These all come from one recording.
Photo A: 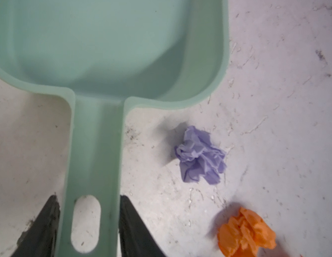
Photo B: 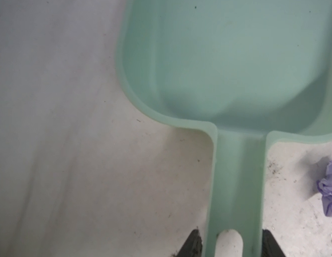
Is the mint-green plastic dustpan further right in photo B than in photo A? yes
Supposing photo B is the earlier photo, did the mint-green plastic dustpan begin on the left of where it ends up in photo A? no
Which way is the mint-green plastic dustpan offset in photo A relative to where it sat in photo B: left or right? left
